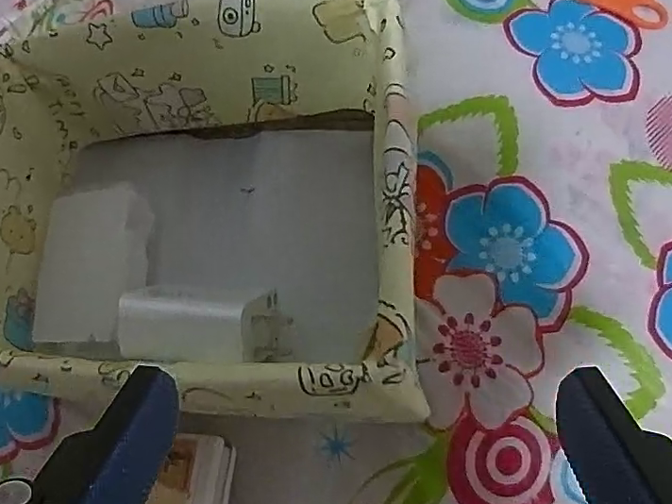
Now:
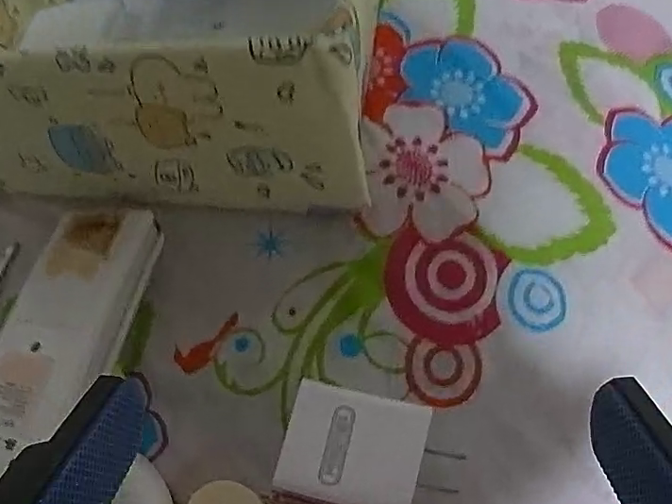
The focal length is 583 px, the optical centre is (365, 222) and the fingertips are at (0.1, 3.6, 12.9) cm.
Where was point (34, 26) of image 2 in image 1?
[55, 222]
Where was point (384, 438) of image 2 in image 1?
out of view
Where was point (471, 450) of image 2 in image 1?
out of view
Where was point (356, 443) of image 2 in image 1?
out of view
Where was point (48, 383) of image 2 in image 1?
out of view
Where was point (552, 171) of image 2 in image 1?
[605, 335]
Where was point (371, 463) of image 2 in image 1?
out of view
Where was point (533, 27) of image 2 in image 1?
[582, 148]
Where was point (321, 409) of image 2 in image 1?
out of view
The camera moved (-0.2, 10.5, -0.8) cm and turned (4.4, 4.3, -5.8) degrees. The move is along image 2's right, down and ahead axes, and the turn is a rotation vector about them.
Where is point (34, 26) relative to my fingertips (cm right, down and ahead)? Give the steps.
Match in image 1: (55, 222)
Lens distortion: too large to triangulate
Depth by eye ≈ 25.6 cm
Right of the camera ≈ -17.3 cm
Down from the camera ≈ -10.2 cm
Offset = (right, down, depth) − fingertips = (-17.3, -10.2, 25.6) − (0.1, 3.6, 12.9) = (-17.4, -13.8, 12.7) cm
Between the fingers? no
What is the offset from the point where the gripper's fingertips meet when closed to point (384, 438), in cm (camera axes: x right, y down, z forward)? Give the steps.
Match in image 1: out of view, so can't triangulate
Depth by eye ≈ 17.9 cm
Right of the camera ≈ 0.6 cm
Down from the camera ≈ 7.0 cm
Offset = (right, down, depth) − fingertips = (0.6, 7.0, 17.9) − (0.1, 3.6, 12.9) = (0.5, 3.4, 5.0) cm
Between the fingers? no
